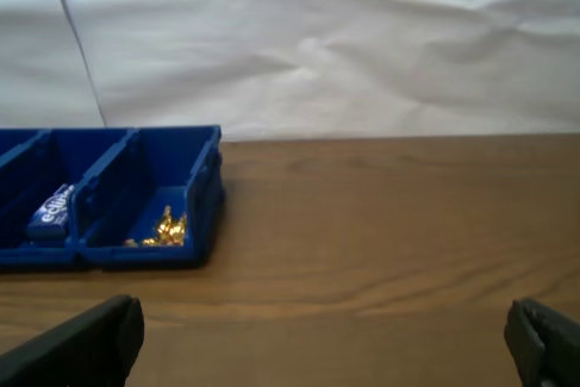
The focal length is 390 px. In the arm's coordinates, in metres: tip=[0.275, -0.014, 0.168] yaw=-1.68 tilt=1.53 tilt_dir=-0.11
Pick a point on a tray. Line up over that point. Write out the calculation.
Tray: pixel (141, 254)
Where the gripper would land: below the image
Gap right in the image: about -0.167 m
Gap up in the image: about 0.185 m
Image right, in the arm's axes = (cos(yaw), sin(yaw)) = (cos(-1.68), sin(-1.68)) = (-0.109, -0.994)
Image up, in the arm's axes = (-sin(yaw), cos(yaw)) = (0.994, -0.109)
Move = gap right * image right + gap up * image up = -0.167 * (-0.109, -0.994) + 0.185 * (0.994, -0.109) = (0.202, 0.146) m
Goal = tip + move = (0.275, -0.014) + (0.202, 0.146) = (0.477, 0.132) m
Distance to move = sqrt(0.202^2 + 0.146^2) = 0.249 m
Already lined up (within 0.02 m)? 0.249 >= 0.02, so no
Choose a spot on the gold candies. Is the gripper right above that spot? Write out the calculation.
Gold candies: pixel (163, 230)
Where the gripper would land: below the image
Gap right in the image: about -0.171 m
Gap up in the image: about 0.237 m
Image right, in the arm's axes = (cos(yaw), sin(yaw)) = (cos(-1.68), sin(-1.68)) = (-0.109, -0.994)
Image up, in the arm's axes = (-sin(yaw), cos(yaw)) = (0.994, -0.109)
Move = gap right * image right + gap up * image up = -0.171 * (-0.109, -0.994) + 0.237 * (0.994, -0.109) = (0.254, 0.144) m
Goal = tip + move = (0.275, -0.014) + (0.254, 0.144) = (0.529, 0.130) m
Distance to move = sqrt(0.254^2 + 0.144^2) = 0.292 m
Lined up (within 0.02 m)? 0.292 >= 0.02, so no
